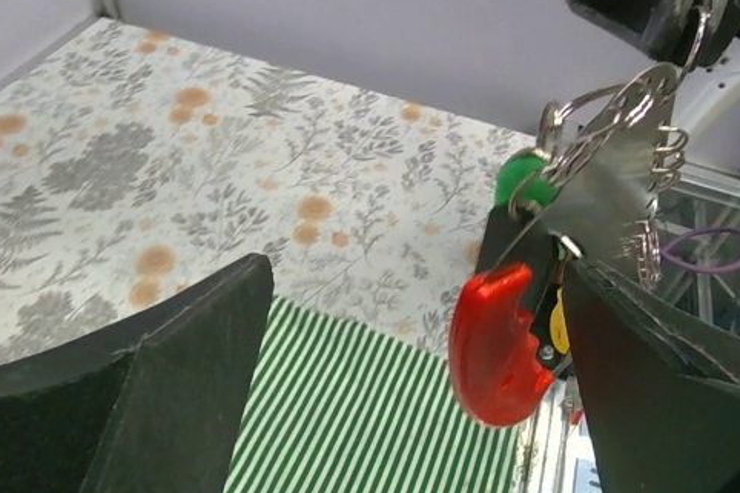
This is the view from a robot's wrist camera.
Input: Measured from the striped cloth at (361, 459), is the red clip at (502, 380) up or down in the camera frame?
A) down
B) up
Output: B)
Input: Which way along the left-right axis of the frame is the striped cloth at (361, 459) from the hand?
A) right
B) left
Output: B)
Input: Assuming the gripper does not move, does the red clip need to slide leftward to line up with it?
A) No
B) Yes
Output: B)
